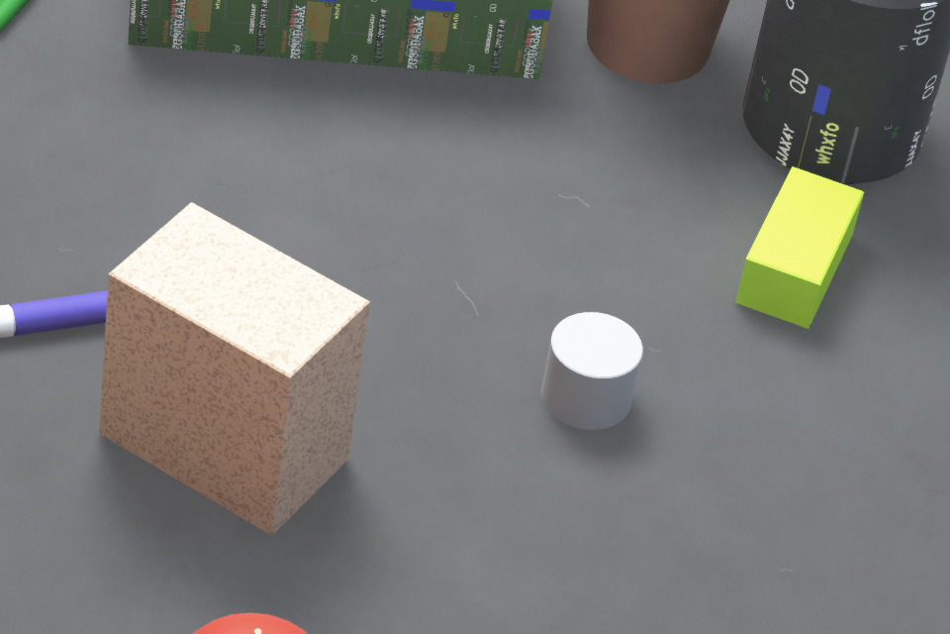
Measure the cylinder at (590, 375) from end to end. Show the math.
Physical size ≈ 4.6 cm
Edge pixels: (580, 428), (603, 314)
Size in the image = √((603 − 580)² + (428 − 314)²) = 116 px
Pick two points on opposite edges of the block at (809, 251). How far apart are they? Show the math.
Physical size ≈ 3.4 cm
Edge pixels: (761, 229), (837, 264)
Size in the image = √((837 − 761)² + (264 − 229)²) = 84 px
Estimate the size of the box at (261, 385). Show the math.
Physical size ≈ 11.0 cm
Edge pixels: (107, 299), (351, 435)
Size in the image = √((351 − 107)² + (435 − 299)²) = 279 px
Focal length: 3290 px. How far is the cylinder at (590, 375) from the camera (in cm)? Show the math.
Distance = focal length × physical size ÷ size in the image = 3290 × 4.6 ÷ 116 = 130.5 cm
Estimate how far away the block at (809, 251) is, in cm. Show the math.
Distance = focal length × physical size ÷ size in the image = 3290 × 3.4 ÷ 84 = 133.2 cm
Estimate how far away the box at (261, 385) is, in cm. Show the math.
Distance = focal length × physical size ÷ size in the image = 3290 × 11.0 ÷ 279 = 129.7 cm
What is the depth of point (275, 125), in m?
1.404
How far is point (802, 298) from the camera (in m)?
1.344
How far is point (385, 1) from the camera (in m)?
1.413
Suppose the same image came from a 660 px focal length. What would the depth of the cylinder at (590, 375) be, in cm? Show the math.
Distance = focal length × physical size ÷ size in the image = 660 × 4.6 ÷ 116 = 26.2 cm
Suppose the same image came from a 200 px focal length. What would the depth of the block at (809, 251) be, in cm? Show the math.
Distance = focal length × physical size ÷ size in the image = 200 × 3.4 ÷ 84 = 8.1 cm
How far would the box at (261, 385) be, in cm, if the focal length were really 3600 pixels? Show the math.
Distance = focal length × physical size ÷ size in the image = 3600 × 11.0 ÷ 279 = 141.9 cm
